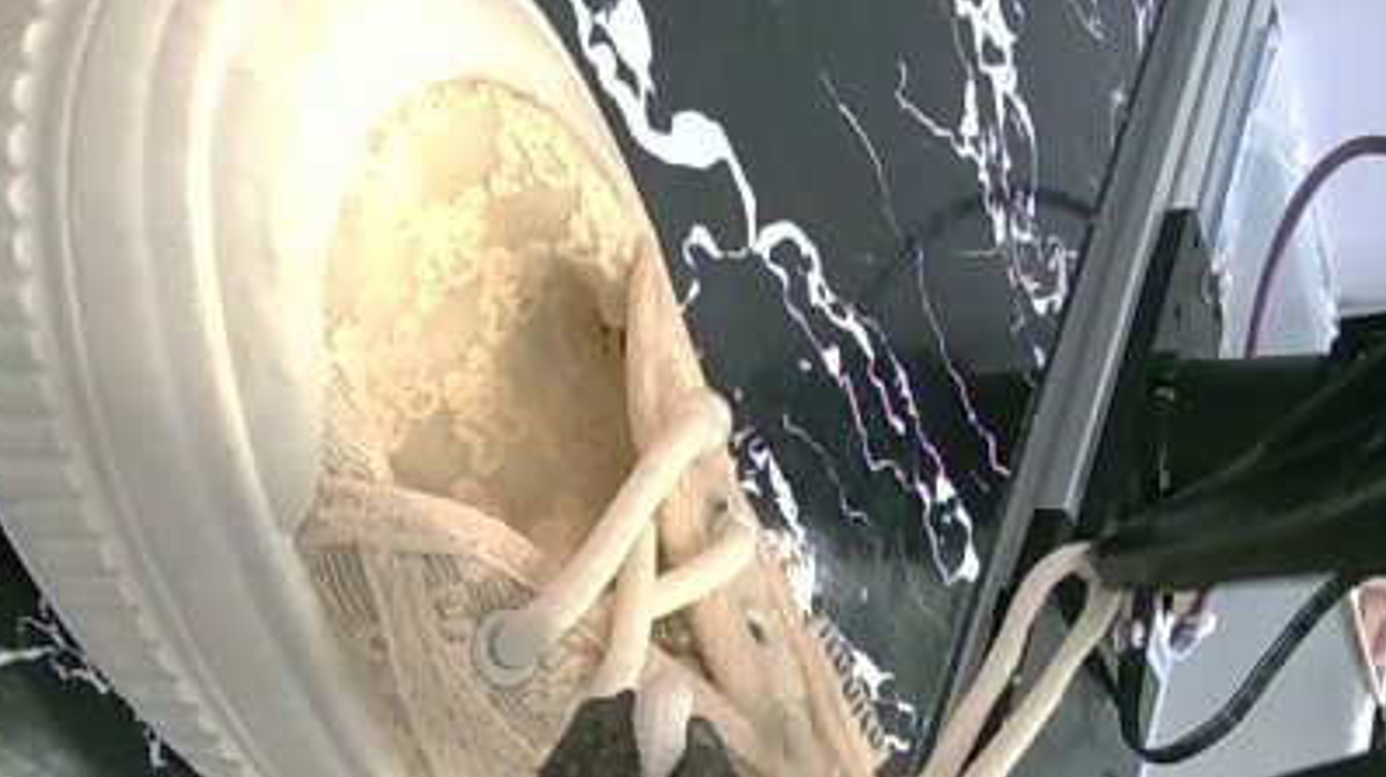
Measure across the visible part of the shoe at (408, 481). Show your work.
Actual size ~ 8.4 cm
Opposite edges: (84, 651), (689, 334)
Apparent size = sqrt((689 - 84)**2 + (651 - 334)**2) = 683 px
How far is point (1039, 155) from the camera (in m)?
0.435
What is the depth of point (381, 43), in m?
0.144
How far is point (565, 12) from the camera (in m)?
0.248
